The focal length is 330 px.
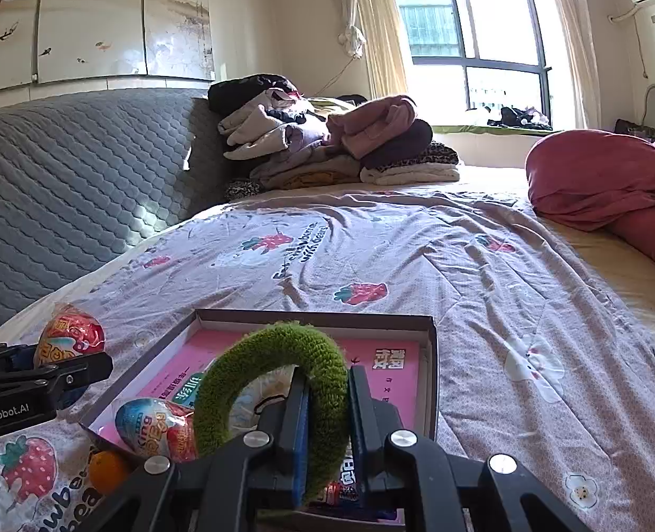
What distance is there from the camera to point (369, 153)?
1.18 m

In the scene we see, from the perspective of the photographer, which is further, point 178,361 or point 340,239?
point 340,239

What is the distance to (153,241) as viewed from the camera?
0.84 metres

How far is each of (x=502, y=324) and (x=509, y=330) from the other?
0.044 feet

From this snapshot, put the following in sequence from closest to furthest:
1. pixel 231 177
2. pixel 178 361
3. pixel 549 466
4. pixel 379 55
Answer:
pixel 549 466
pixel 178 361
pixel 231 177
pixel 379 55

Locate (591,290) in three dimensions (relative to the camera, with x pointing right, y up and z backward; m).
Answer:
(0.370, -0.025, -0.343)

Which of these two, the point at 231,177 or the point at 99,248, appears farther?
the point at 231,177

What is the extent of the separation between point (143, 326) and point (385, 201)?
671mm

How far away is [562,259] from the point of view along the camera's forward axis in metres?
0.40

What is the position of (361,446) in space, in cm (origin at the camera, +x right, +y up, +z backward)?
(0.9, -4.7, -7.5)

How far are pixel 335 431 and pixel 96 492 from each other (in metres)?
0.25

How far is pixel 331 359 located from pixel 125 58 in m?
1.62

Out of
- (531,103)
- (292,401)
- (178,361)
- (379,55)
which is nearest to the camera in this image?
(292,401)

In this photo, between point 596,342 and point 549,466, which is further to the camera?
point 596,342

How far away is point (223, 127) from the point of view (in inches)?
54.70

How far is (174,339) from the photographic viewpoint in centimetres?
36.5

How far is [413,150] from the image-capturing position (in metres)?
1.14

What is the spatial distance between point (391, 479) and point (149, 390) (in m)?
0.33

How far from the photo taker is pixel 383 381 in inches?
11.08

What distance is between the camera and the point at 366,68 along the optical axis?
2.36m

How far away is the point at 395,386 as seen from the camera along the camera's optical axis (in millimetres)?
273

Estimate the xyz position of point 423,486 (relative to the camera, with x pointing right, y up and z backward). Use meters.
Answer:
(0.021, -0.048, -0.057)

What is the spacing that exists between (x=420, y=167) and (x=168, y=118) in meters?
1.03
